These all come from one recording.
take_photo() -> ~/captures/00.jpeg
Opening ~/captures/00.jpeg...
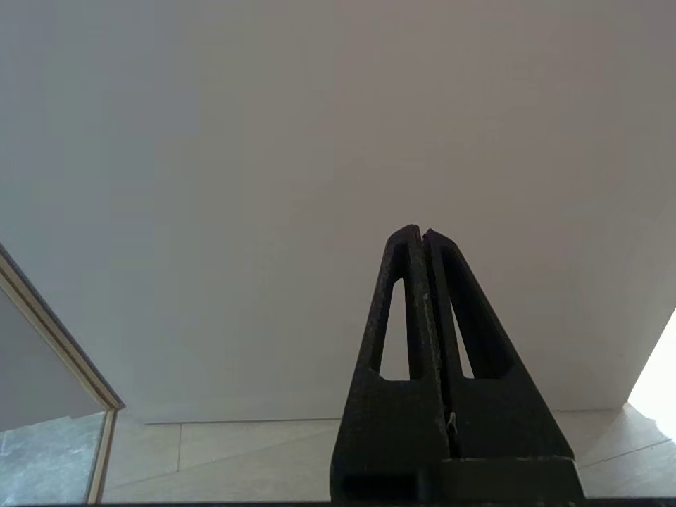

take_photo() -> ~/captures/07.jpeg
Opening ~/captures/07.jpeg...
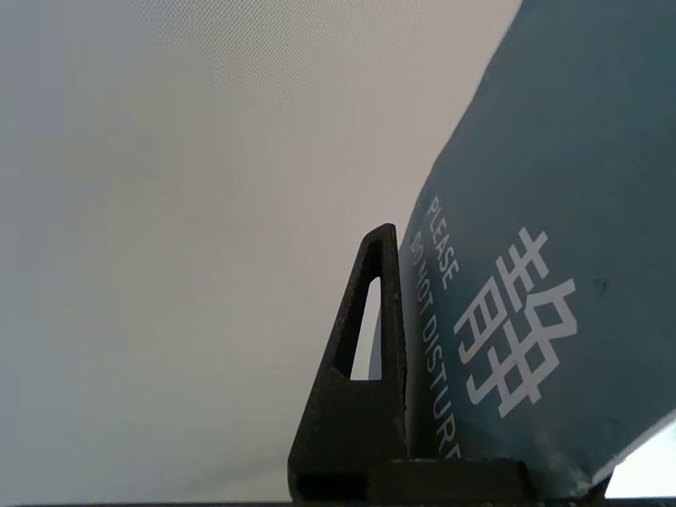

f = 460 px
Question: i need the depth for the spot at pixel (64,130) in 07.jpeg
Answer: 23.8 centimetres.

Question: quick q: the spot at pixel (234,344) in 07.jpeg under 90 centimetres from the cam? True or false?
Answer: True.

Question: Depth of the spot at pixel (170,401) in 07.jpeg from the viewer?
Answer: 51.6 centimetres.

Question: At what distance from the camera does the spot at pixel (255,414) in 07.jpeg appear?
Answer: 64.1 centimetres.

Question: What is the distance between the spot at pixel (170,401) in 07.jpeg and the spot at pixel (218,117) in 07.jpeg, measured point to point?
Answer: 37.0 centimetres.

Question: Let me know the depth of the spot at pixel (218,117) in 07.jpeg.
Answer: 25.8 centimetres.

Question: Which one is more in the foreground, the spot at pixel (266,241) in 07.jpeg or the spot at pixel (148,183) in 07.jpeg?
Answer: The spot at pixel (148,183) in 07.jpeg.

